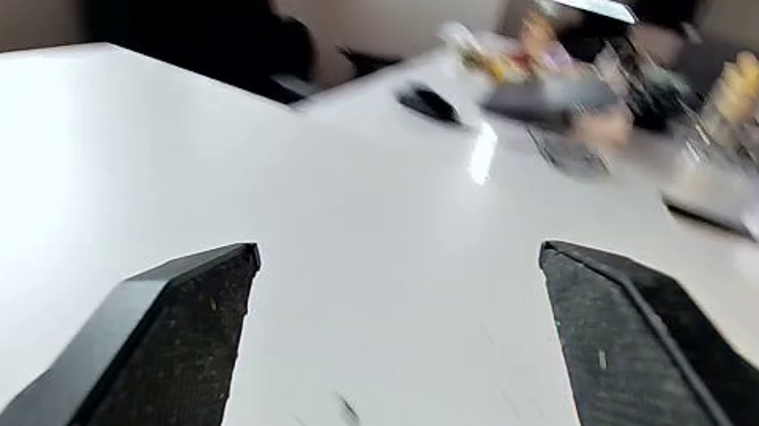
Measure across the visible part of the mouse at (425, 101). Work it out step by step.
Real size ≈ 9.5 cm
Edges: (403, 90), (460, 118)
Apparent size = √((460 - 403)² + (118 - 90)²) = 64 px
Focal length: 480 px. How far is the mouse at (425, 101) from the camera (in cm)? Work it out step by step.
Distance = focal length · real size / apparent size = 480 · 9.5 / 64 = 71.2 cm
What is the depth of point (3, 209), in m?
0.288
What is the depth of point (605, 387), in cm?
7.4
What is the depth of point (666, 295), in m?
0.067
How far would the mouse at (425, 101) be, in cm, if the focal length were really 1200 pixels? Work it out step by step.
Distance = focal length · real size / apparent size = 1200 · 9.5 / 64 = 178.1 cm
